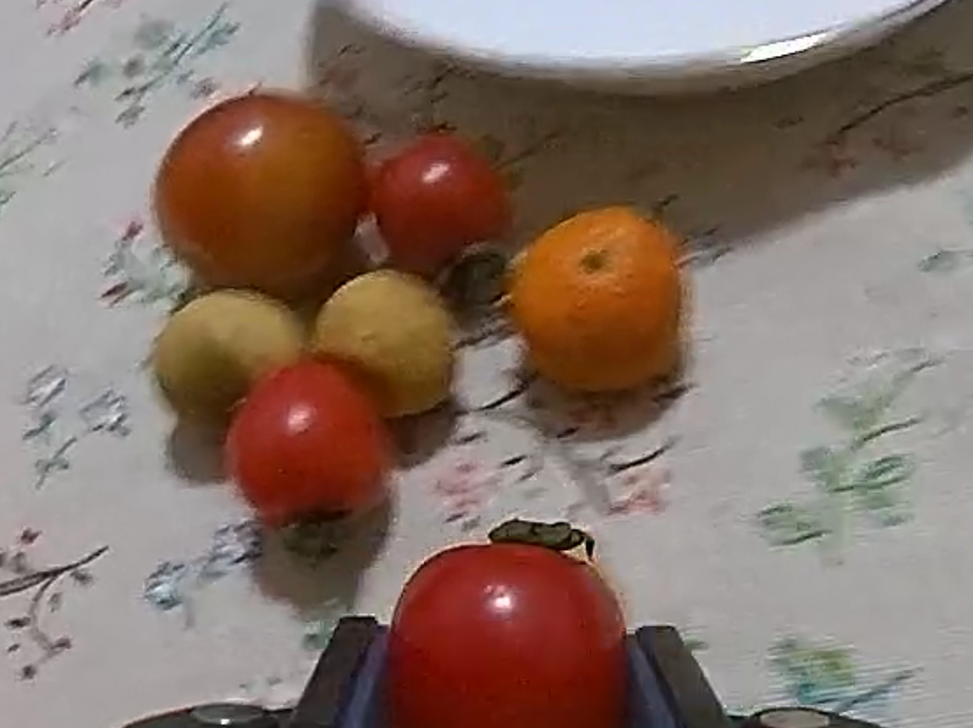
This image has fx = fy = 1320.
Is the small red fruit near (433, 197) less than 40 mm in width? True or false? True
What vertical direction in the picture is the big red tomato near (502, 633) from the small red fruit near (433, 197), up or down? Down
With respect to the small red fruit near (433, 197), where is the big red tomato near (502, 633) in depth from the camera: closer or farther? Closer
